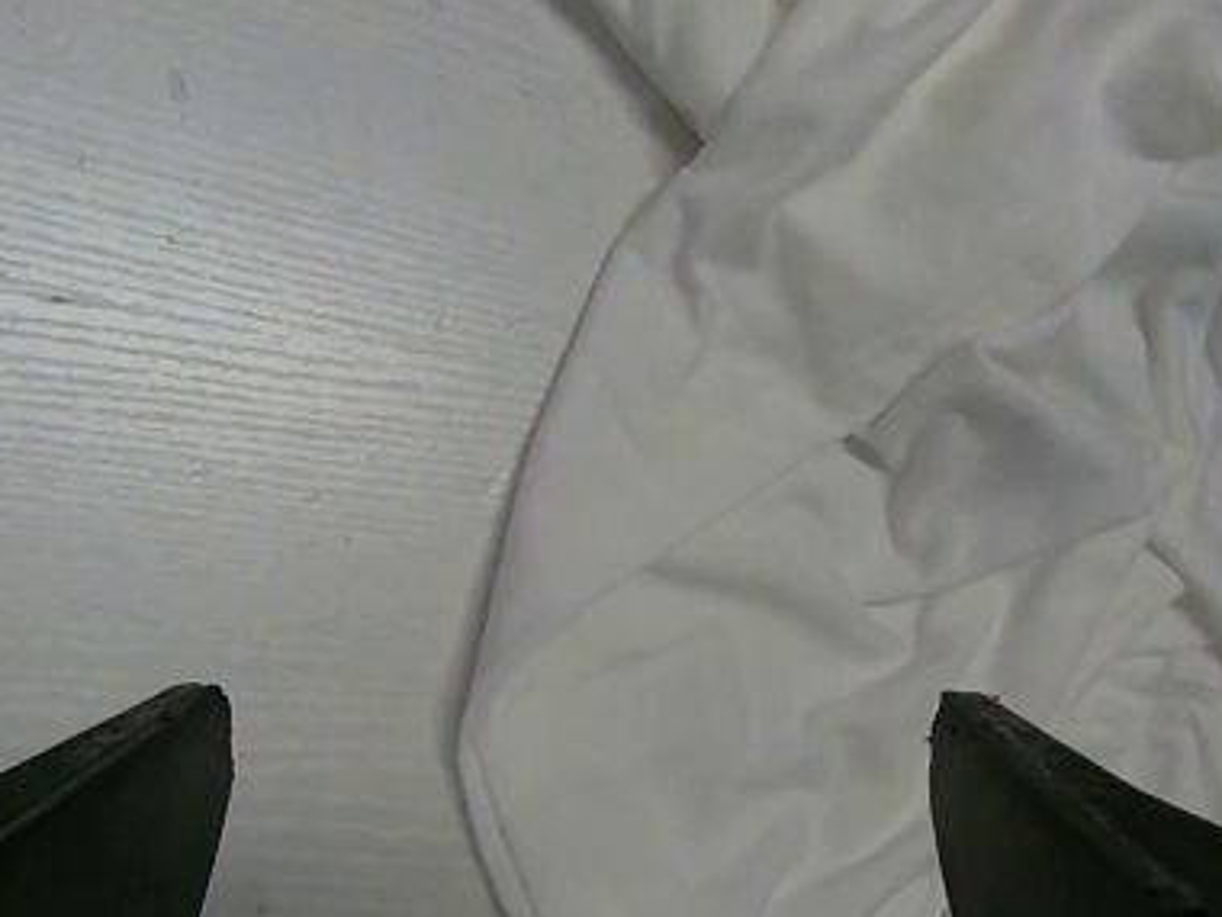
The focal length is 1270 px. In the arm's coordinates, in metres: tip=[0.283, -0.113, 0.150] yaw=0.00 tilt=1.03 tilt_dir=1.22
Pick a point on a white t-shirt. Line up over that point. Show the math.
White t-shirt: pixel (902, 535)
Where the gripper would land: (277, 682)
Error right in the image ≈ 0.163 m
Error up in the image ≈ 0.037 m
Image right, in the arm's axes = (cos(yaw), sin(yaw)) = (cos(0.00), sin(0.00)) = (1.000, 0.000)
Image up, in the arm's axes = (-sin(yaw), cos(yaw)) = (0.000, 1.000)
Move = error right × image right + error up × image up = 0.163 × (1.000, 0.000) + 0.037 × (0.000, 1.000) = (0.163, 0.037) m
Goal = tip + move = (0.283, -0.113) + (0.163, 0.037) = (0.446, -0.076) m
Distance to move = √(0.163² + 0.037²) = 0.167 m
Lined up before moving (within 0.02 m)? 0.167 ≥ 0.02, so no
